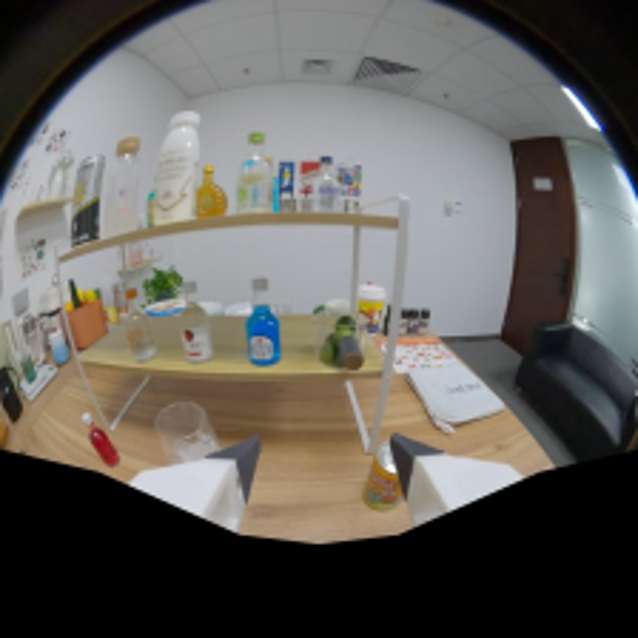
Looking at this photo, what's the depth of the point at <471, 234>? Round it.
roughly 204 centimeters
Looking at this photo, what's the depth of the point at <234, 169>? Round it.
roughly 171 centimeters
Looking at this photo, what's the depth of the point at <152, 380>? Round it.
roughly 48 centimeters
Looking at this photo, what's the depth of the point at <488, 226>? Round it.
roughly 201 centimeters
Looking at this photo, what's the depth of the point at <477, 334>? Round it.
roughly 244 centimeters
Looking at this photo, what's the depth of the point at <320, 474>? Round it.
roughly 31 centimeters
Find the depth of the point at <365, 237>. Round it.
roughly 200 centimeters
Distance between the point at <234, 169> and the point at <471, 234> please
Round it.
roughly 228 centimeters
